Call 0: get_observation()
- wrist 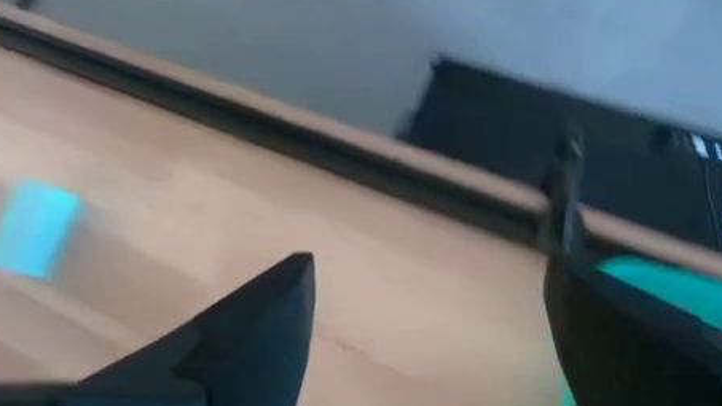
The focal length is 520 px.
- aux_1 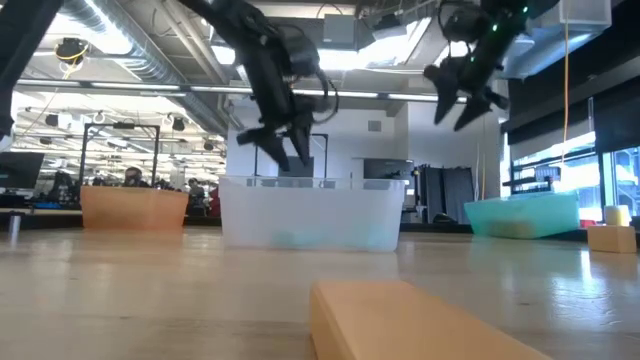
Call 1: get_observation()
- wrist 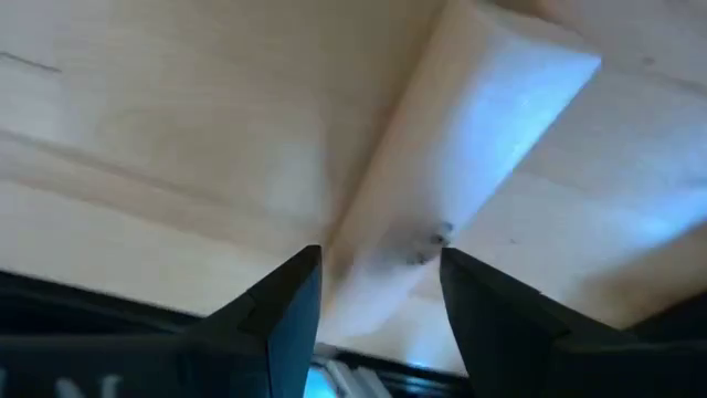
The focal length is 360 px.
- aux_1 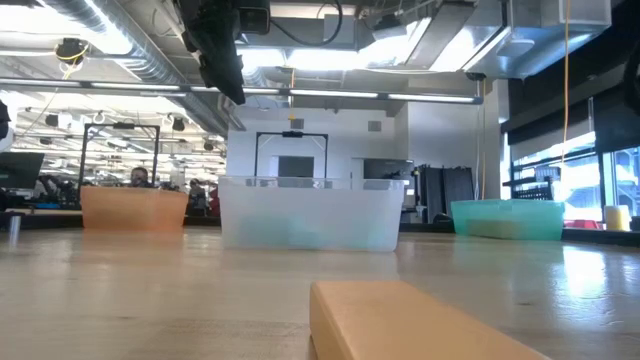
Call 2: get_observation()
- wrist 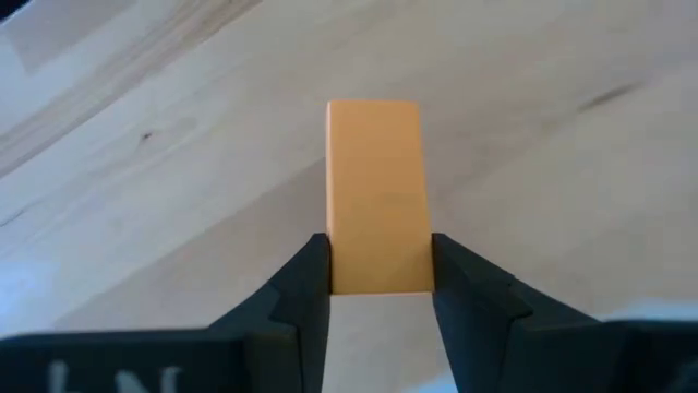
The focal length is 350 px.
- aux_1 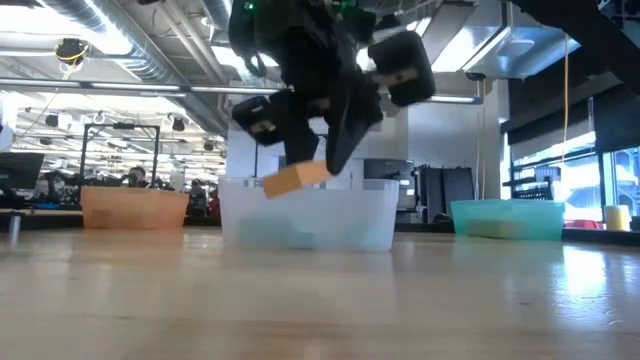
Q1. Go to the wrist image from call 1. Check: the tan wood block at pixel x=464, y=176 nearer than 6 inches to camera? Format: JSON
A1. {"answer": true}

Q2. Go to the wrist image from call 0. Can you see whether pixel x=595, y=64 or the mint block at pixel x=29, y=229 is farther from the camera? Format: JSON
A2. {"answer": "pixel x=595, y=64"}

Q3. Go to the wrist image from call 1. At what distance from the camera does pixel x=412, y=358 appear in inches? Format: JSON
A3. {"answer_in": 8.3}

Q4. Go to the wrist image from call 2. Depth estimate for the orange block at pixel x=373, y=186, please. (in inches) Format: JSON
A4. {"answer_in": 4.1}

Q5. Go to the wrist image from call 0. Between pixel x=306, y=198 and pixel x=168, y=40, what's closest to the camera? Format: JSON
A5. {"answer": "pixel x=306, y=198"}

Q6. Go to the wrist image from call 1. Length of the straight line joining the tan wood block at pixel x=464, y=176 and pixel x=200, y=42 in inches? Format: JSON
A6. {"answer_in": 3.0}

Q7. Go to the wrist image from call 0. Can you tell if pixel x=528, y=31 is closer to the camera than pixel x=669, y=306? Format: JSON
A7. {"answer": false}

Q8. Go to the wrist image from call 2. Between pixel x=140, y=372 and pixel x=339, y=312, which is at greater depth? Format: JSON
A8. {"answer": "pixel x=339, y=312"}

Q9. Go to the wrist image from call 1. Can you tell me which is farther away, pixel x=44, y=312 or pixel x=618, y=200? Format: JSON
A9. {"answer": "pixel x=44, y=312"}

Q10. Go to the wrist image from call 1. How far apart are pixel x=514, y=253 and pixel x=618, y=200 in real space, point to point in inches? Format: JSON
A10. {"answer_in": 1.5}

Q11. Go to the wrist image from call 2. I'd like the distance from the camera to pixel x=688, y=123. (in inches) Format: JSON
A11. {"answer_in": 6.0}

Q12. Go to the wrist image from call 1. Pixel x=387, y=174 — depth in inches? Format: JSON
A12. {"answer_in": 3.9}

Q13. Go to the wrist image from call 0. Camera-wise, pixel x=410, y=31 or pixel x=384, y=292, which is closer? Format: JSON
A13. {"answer": "pixel x=384, y=292"}

